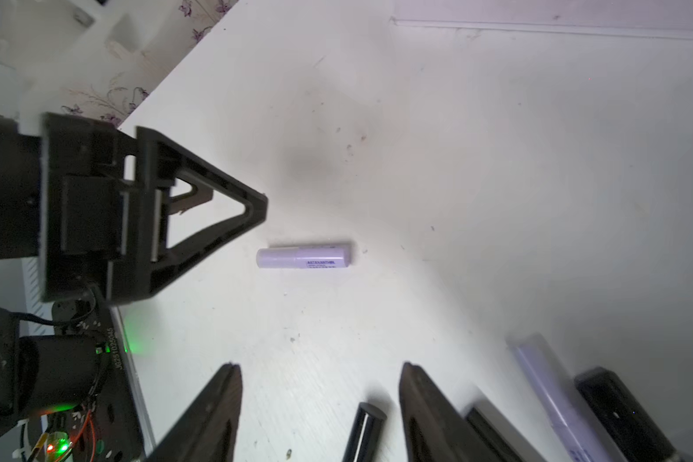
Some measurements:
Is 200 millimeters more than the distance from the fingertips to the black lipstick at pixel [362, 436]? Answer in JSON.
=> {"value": true}
